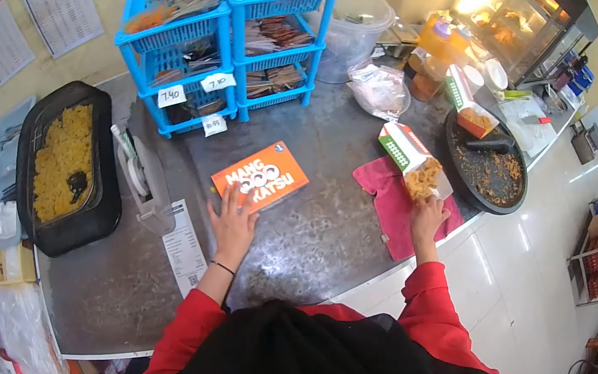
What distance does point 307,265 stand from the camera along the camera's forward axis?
53.5 centimetres

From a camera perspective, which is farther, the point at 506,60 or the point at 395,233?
the point at 506,60

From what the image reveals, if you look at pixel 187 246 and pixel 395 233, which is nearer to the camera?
pixel 187 246

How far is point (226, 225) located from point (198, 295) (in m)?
0.143

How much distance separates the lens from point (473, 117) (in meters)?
0.638

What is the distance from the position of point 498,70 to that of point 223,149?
1010 mm

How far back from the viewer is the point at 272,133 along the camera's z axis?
62.4 centimetres

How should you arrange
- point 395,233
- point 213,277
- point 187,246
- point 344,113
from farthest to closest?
point 344,113 > point 395,233 > point 187,246 > point 213,277

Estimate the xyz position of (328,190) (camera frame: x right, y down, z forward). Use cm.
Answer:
(6.8, 0.8, 59.8)

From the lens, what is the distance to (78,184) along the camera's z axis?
1.501 feet

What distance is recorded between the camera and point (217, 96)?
0.643m

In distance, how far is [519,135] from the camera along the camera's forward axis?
0.774 meters

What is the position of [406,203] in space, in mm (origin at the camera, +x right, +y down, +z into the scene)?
(265, 44, 606)

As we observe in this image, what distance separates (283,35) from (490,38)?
2.947ft

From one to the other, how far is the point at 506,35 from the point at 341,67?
76.3 centimetres

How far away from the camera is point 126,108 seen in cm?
59.2

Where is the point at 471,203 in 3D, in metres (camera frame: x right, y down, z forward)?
(0.490, 0.058, 0.627)

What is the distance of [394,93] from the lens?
65.9cm

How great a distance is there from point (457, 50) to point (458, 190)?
44.2cm

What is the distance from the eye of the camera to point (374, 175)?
618 mm

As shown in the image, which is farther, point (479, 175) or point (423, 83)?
point (423, 83)

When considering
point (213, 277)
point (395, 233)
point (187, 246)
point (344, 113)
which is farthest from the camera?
point (344, 113)

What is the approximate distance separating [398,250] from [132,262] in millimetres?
604
